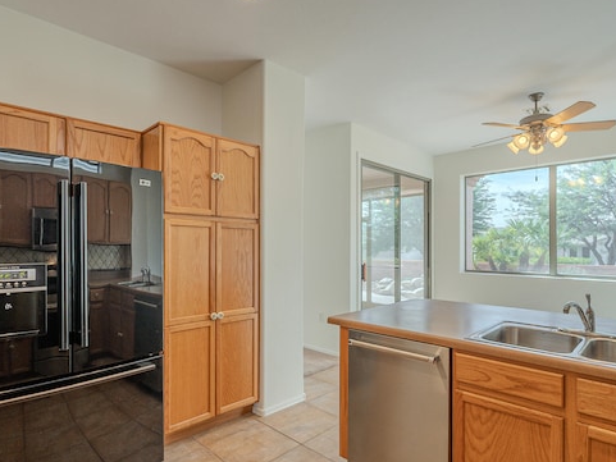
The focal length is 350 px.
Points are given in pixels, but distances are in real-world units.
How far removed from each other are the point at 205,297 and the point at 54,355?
903 mm

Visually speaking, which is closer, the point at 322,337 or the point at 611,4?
the point at 611,4

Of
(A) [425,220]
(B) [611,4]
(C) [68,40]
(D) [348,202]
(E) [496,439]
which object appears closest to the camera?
(E) [496,439]

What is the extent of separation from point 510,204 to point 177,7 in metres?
4.54

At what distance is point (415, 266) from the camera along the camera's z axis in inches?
203

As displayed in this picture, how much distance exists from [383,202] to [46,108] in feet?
11.5

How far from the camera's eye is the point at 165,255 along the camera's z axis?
7.68 ft

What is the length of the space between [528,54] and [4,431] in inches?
150

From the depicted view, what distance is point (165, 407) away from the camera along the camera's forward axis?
90.0 inches

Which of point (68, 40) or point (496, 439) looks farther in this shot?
point (68, 40)

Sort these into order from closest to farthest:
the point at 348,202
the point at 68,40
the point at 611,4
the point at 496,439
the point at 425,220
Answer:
1. the point at 496,439
2. the point at 611,4
3. the point at 68,40
4. the point at 348,202
5. the point at 425,220

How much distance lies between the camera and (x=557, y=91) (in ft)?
10.3

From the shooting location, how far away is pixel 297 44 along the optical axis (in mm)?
2604

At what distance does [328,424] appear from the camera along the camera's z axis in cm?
258

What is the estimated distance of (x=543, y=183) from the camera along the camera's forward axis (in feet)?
14.7

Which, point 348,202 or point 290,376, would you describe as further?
point 348,202

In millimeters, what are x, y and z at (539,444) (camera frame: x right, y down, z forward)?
(934, 862, 1318)

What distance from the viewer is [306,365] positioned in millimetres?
3921

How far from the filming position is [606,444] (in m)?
1.17

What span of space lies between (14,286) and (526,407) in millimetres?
2281

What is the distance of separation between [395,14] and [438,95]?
53.1 inches

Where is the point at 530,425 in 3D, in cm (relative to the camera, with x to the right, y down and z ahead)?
(91, 80, 135)

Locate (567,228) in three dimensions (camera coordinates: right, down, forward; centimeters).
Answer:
(331, -3, 425)
